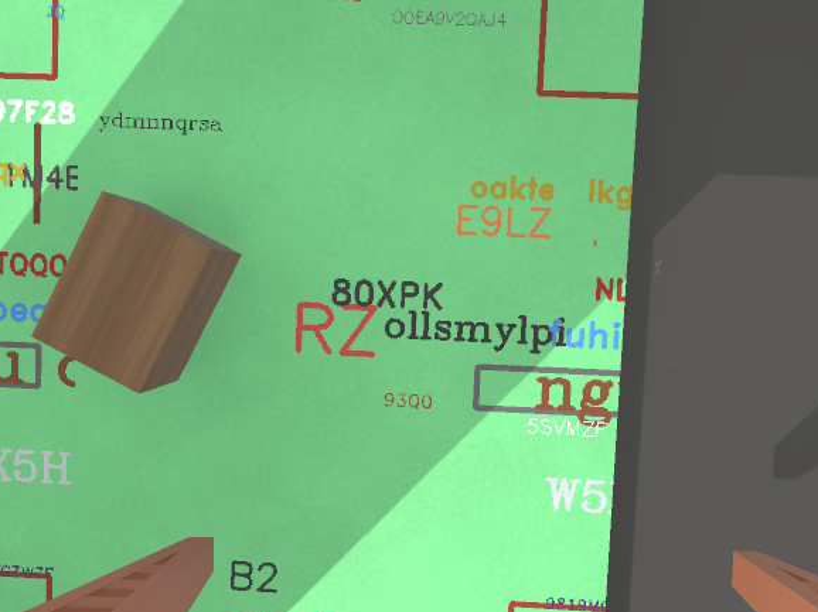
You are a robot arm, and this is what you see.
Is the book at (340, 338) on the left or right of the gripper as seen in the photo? left
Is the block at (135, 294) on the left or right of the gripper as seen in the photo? left
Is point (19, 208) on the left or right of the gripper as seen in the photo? left
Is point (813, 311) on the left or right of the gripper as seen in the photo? right
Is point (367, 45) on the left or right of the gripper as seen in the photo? left
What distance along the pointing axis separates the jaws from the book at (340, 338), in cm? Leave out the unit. 1.0
